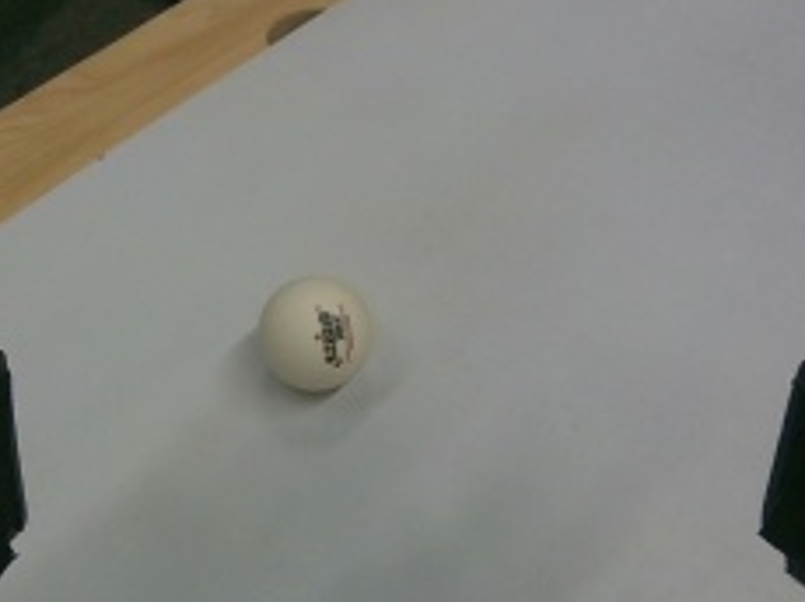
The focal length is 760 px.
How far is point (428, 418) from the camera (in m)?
0.270
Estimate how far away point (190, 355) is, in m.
0.292
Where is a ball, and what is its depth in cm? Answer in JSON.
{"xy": [316, 337], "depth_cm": 25.1}
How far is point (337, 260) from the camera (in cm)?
31.3
